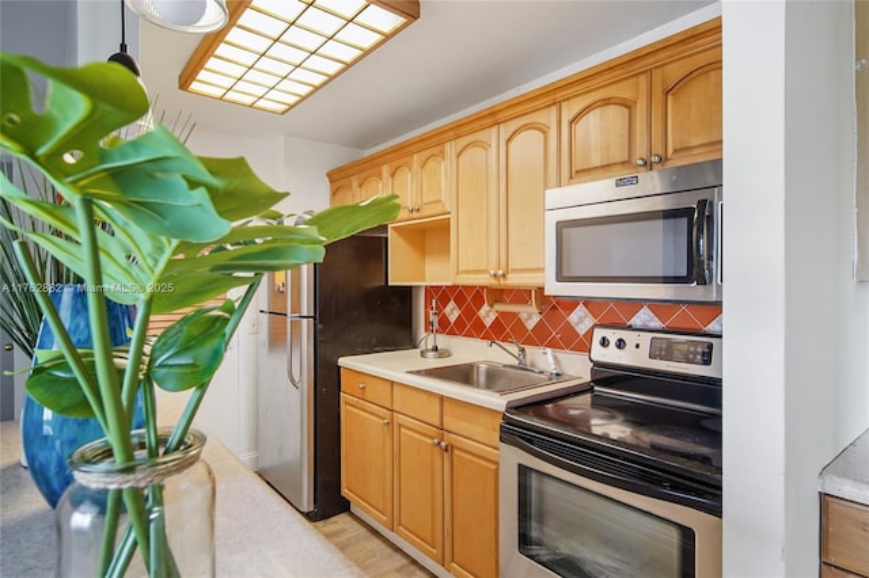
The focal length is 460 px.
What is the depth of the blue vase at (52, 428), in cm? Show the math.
Endpoints: (53, 286), (53, 508)
Real size ~ 30.8 cm
Size in the image = 508 - 286 = 222 px
Depth = focal length * real size / size in the image = 460 * 30.8 / 222 = 63.8 cm
